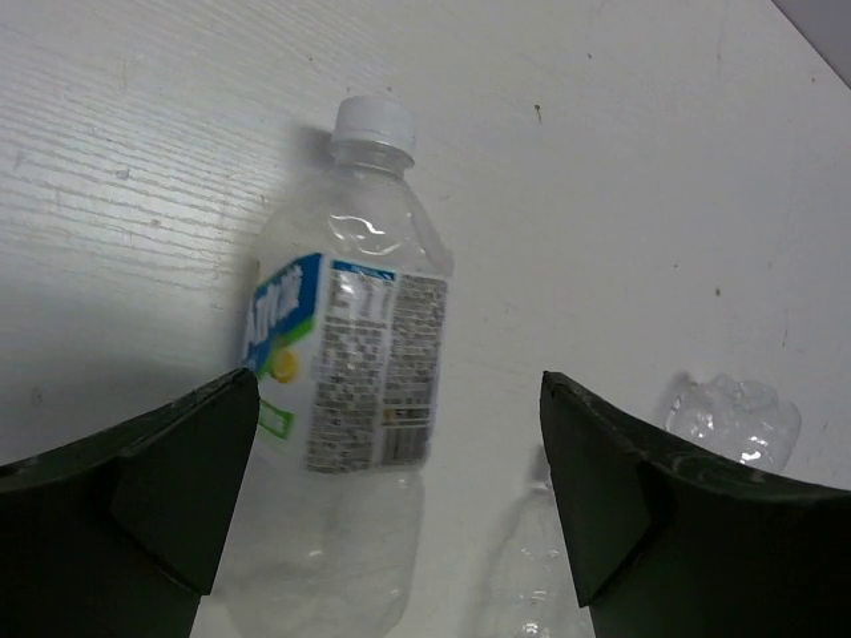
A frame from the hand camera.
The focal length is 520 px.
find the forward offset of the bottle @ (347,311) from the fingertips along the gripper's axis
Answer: 1.0 in
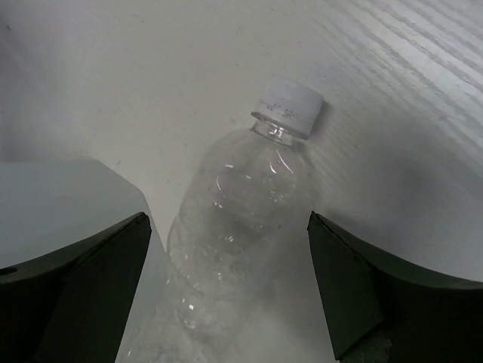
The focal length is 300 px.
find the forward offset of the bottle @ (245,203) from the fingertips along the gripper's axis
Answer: 1.2 in
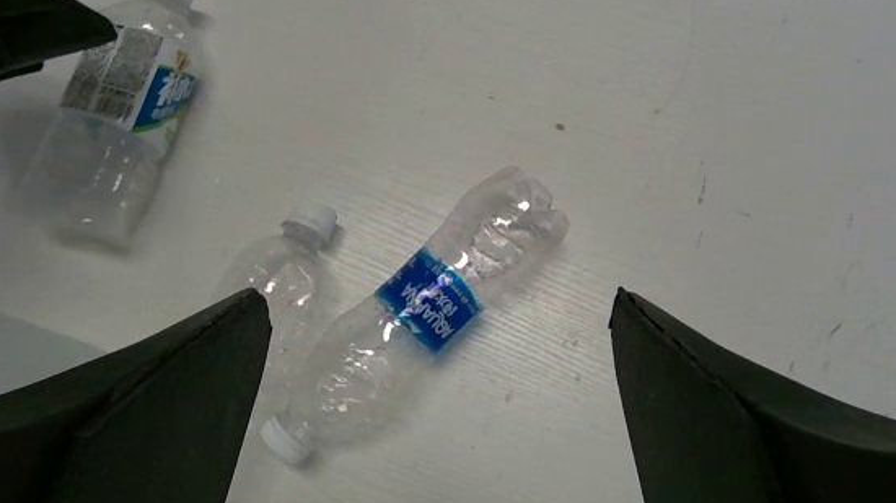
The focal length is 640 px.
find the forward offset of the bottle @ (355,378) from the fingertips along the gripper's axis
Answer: 4.4 in
